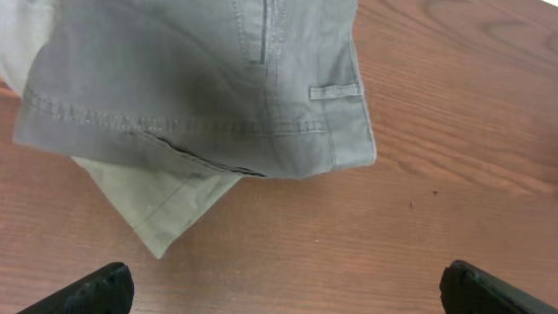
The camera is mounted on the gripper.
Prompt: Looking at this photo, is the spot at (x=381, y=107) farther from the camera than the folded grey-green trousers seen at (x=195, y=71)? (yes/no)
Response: Yes.

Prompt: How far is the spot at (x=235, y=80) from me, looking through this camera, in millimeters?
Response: Roughly 229 mm.

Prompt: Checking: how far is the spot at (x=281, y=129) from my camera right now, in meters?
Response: Roughly 0.254 m from the viewpoint.

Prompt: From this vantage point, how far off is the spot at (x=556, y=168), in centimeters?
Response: The spot at (x=556, y=168) sits about 43.2 cm away.

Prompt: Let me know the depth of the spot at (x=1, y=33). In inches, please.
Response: The depth is 8.9 in.

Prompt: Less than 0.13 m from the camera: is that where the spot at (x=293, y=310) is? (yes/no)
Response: No.

